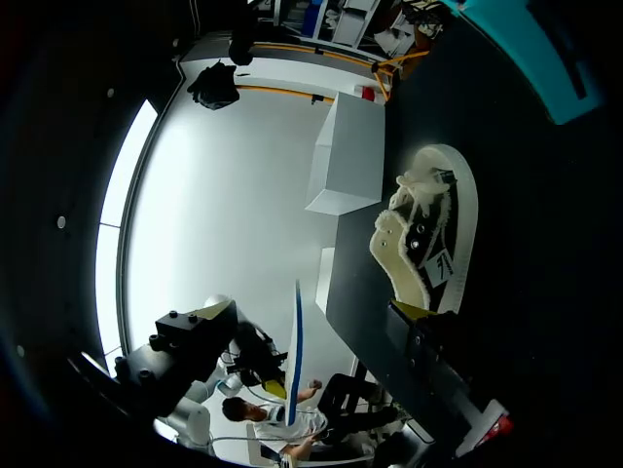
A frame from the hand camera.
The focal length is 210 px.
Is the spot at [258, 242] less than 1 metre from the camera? No
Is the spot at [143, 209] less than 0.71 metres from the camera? No
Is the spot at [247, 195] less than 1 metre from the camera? No
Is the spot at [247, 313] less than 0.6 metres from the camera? No
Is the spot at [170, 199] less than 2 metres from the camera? Yes
